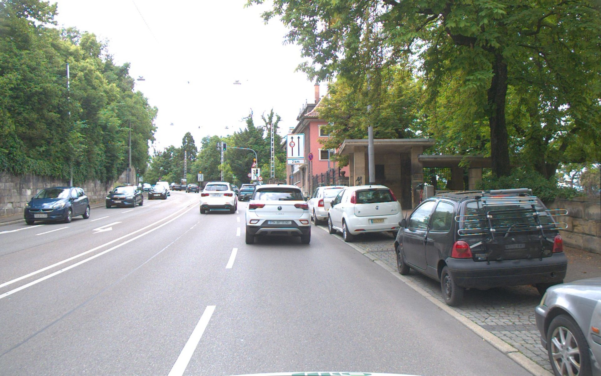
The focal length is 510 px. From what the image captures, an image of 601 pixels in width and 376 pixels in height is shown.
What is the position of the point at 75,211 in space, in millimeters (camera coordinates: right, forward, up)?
(-9940, 21821, -1071)

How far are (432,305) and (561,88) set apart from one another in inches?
376

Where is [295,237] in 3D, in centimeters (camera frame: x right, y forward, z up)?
(-26, 1287, -126)

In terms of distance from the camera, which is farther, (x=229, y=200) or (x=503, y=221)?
(x=229, y=200)

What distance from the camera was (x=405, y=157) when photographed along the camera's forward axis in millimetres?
28143

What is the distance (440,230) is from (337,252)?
16.4 ft

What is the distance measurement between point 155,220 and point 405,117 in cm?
1410

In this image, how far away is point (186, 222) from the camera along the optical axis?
69.4 feet

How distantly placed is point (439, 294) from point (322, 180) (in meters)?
34.6

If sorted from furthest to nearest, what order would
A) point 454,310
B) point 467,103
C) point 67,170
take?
1. point 67,170
2. point 467,103
3. point 454,310

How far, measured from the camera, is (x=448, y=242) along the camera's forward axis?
6.89m

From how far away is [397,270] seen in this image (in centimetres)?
948

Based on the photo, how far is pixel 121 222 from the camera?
69.0 feet

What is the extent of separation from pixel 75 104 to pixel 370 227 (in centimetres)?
2295

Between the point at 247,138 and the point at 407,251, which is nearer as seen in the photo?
the point at 407,251

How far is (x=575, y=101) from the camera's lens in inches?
553

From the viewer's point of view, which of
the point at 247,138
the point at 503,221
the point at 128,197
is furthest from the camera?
the point at 247,138

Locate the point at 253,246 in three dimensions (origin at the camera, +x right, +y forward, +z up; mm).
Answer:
(-1360, 13213, -1534)

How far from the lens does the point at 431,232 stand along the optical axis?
754cm

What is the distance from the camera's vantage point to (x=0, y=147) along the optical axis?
22.6 metres

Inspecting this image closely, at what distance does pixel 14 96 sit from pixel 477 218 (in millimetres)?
24377

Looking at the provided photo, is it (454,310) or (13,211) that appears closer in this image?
(454,310)

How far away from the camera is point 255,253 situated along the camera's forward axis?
11775mm
